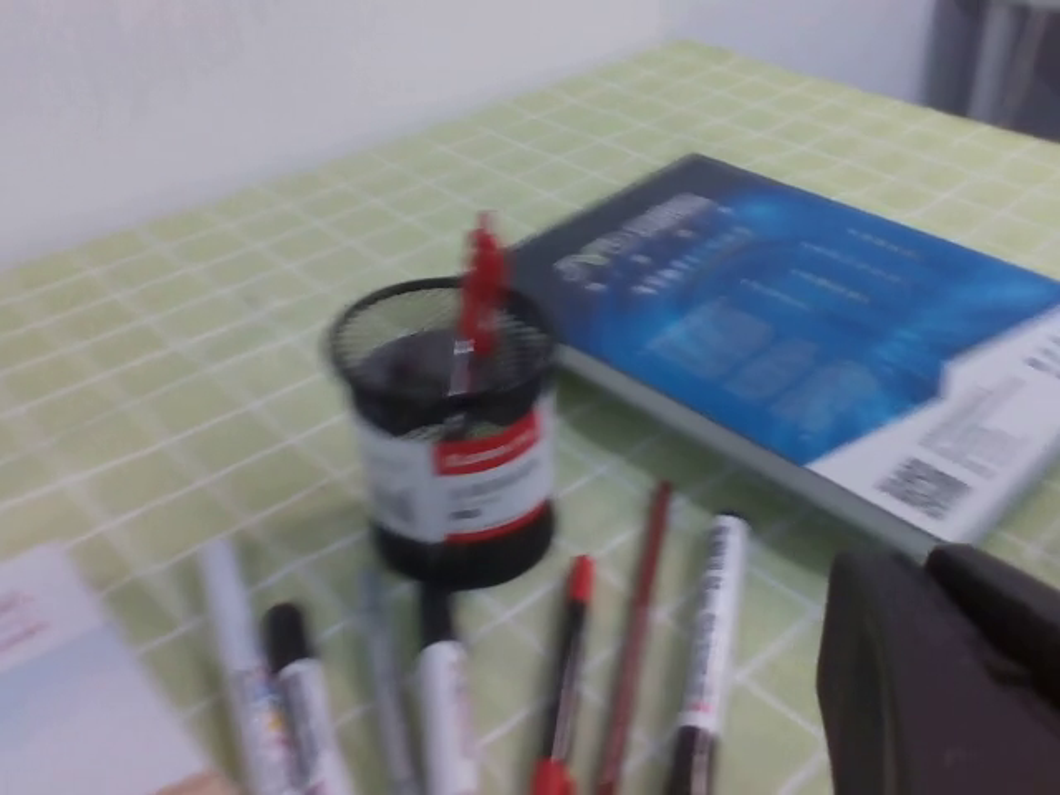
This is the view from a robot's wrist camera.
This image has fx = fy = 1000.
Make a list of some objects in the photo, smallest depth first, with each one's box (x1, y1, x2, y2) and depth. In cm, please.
- white marker: [419, 586, 479, 795]; 34.2 cm
- red pen: [532, 555, 593, 795]; 35.3 cm
- white marker: [662, 513, 749, 795]; 35.3 cm
- gray pen: [359, 568, 421, 795]; 35.4 cm
- white marker: [199, 538, 300, 795]; 35.6 cm
- white marker: [263, 603, 354, 795]; 36.4 cm
- dark red pencil: [595, 482, 672, 795]; 37.1 cm
- black mesh pen holder: [326, 277, 556, 590]; 38.1 cm
- red pen: [449, 214, 507, 394]; 40.6 cm

